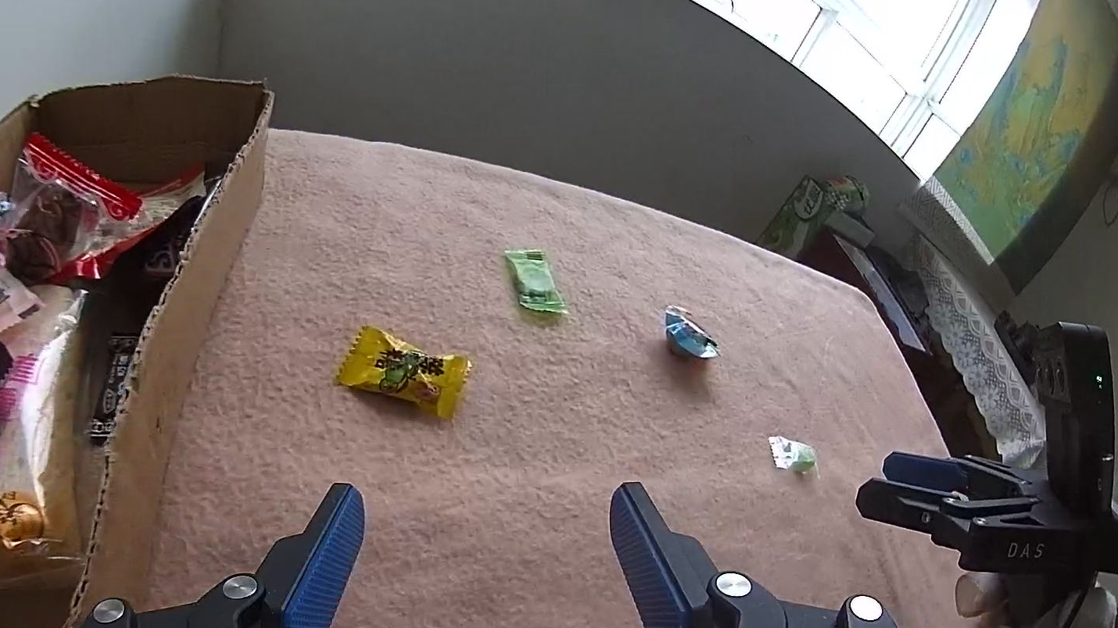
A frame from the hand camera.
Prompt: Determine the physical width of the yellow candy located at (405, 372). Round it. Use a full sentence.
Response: Side to side, the width of the yellow candy located at (405, 372) is about 2 centimeters.

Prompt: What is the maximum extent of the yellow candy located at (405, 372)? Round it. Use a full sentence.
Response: Lengthwise, the yellow candy located at (405, 372) comes in at around 5 centimeters.

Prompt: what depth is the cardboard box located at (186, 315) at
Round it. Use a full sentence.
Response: From the lens, the cardboard box located at (186, 315) is about 13 centimeters away.

